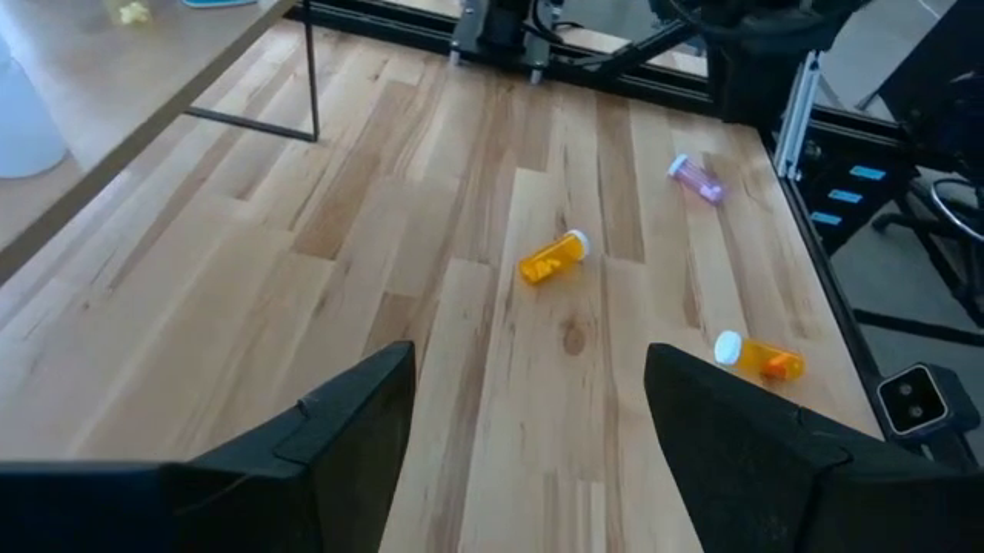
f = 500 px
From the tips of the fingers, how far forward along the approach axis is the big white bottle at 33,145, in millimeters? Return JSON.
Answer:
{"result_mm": 117}
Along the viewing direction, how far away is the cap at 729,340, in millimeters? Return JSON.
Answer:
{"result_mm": 395}
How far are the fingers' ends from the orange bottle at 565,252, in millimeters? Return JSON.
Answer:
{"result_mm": 329}
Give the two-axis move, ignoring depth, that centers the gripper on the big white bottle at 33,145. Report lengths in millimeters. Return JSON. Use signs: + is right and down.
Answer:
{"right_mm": -205, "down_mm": -38}
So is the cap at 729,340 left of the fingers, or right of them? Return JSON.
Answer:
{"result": "right"}
